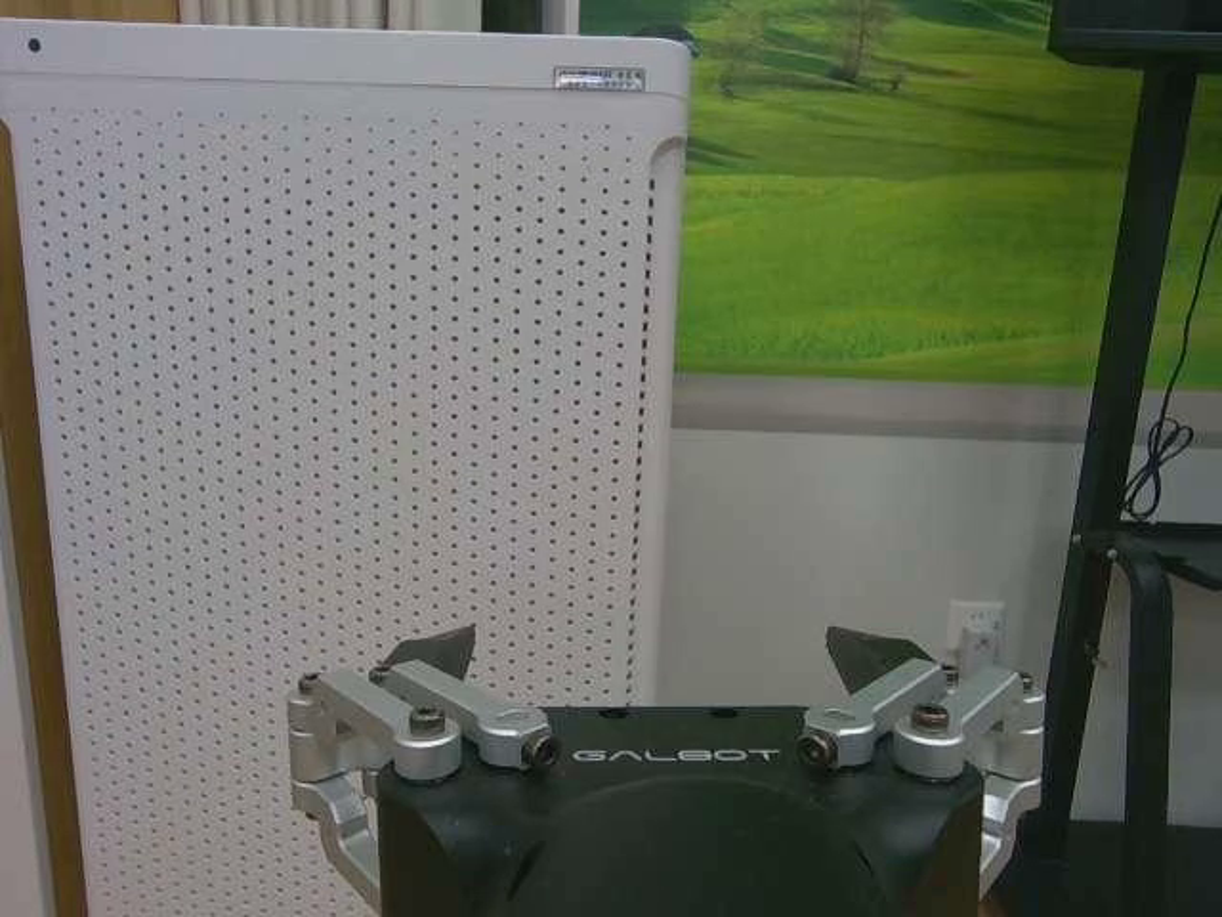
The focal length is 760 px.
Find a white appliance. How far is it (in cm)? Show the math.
Location: (346, 461)
Edges: (46, 468), (667, 468)
Size in the image = 667 - 46 = 621 px
Actual size ≈ 54.2 cm
Depth = focal length · actual size / size in the image = 760 · 54.2 / 621 = 66.3 cm
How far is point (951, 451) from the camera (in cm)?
114.5
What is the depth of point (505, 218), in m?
0.600
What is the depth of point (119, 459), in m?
0.649
